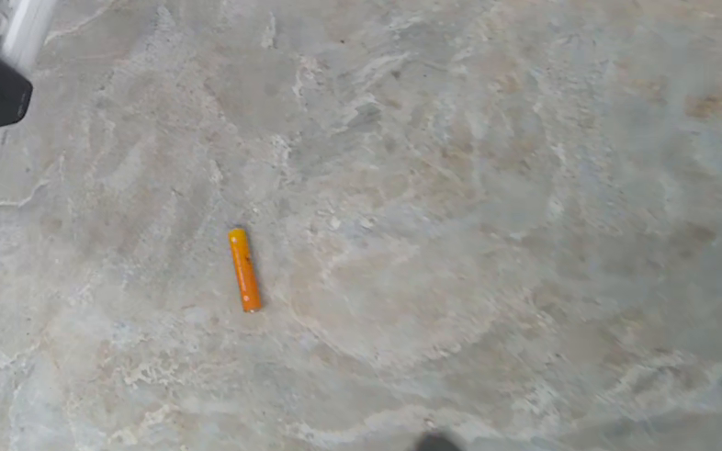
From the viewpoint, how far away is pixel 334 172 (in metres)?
0.372

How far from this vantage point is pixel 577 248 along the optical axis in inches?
14.07

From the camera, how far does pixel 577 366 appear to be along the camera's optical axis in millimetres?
345

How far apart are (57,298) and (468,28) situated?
0.286 m

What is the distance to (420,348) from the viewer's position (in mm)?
349

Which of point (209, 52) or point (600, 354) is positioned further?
point (209, 52)

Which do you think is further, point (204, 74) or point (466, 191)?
point (204, 74)

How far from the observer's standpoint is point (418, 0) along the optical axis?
39.4 centimetres

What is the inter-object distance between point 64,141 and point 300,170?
0.162 m

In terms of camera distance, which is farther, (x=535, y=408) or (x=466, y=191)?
(x=466, y=191)

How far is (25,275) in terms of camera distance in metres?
0.366

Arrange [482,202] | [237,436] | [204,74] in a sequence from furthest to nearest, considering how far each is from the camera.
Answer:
[204,74], [482,202], [237,436]

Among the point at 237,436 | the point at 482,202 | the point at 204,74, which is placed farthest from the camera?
the point at 204,74

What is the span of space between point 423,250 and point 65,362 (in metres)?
0.211

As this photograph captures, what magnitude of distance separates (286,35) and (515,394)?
0.215 m

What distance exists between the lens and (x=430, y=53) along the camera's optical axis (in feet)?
1.265

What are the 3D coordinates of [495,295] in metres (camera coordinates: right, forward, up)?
(0.057, 0.354, -0.029)

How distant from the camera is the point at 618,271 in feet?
1.164

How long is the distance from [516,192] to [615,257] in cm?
4.6

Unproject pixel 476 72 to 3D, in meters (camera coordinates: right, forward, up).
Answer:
(0.059, 0.381, 0.080)

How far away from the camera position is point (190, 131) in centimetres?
38.3

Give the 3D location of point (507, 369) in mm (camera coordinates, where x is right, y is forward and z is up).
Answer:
(59, 346, -59)

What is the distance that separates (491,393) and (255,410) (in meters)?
0.110
